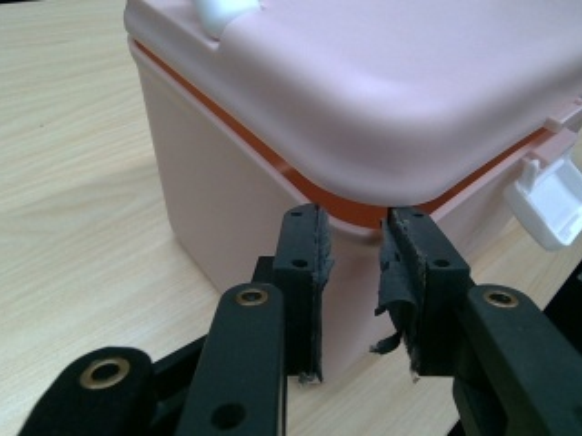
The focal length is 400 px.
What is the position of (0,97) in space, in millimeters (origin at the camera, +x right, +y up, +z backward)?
(-242, 102, -348)

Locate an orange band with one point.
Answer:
[235,128]

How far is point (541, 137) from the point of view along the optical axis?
0.486 ft

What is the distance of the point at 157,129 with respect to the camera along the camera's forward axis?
196 mm

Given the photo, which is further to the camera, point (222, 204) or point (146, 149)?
point (146, 149)

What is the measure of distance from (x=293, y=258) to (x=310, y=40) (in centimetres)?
5.7

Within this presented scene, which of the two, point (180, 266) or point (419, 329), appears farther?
point (180, 266)

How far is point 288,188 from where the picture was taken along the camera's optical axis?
0.11 metres

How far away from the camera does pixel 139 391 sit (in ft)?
0.18

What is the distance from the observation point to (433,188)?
3.84 inches

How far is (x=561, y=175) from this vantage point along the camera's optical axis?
0.16m

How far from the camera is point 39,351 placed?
0.20 m

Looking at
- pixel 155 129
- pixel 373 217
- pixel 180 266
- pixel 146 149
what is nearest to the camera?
pixel 373 217

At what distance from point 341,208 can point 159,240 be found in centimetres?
18.4

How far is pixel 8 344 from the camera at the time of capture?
206mm

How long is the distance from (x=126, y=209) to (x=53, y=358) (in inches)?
4.10

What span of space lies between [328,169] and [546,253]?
0.869 feet

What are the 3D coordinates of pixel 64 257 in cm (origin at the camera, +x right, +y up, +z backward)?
(-13.4, -2.3, -24.4)
